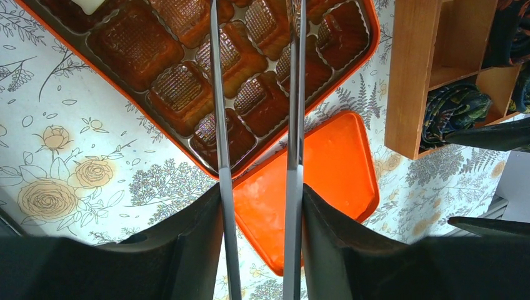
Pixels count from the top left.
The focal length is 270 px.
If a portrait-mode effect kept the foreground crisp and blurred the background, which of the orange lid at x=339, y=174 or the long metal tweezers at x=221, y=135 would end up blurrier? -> The orange lid.
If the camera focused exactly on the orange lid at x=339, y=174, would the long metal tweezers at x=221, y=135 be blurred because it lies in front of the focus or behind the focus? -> In front of the focus.
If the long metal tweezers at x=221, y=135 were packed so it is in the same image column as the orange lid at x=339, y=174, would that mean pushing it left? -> No.
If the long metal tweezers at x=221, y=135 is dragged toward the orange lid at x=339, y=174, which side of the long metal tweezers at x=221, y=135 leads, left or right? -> Right.
